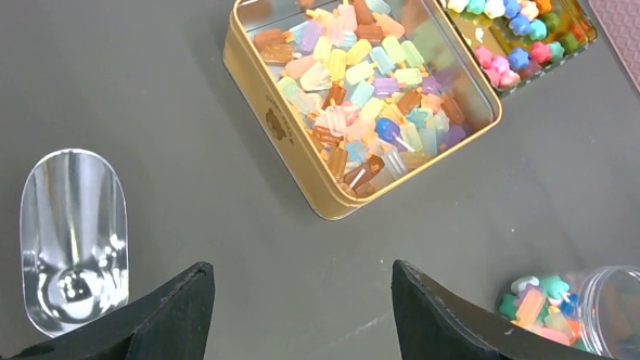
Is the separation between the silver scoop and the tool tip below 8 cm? No.
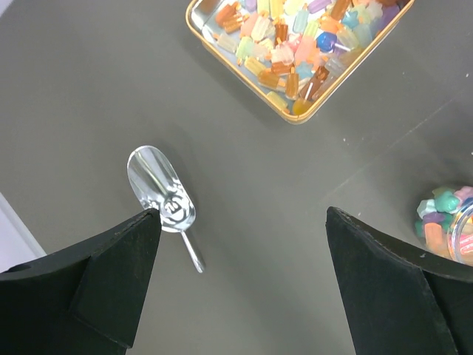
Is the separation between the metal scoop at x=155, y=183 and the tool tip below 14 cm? No.
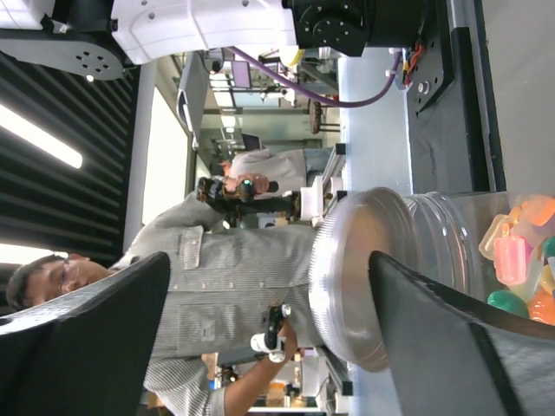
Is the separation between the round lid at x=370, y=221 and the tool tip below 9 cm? Yes.
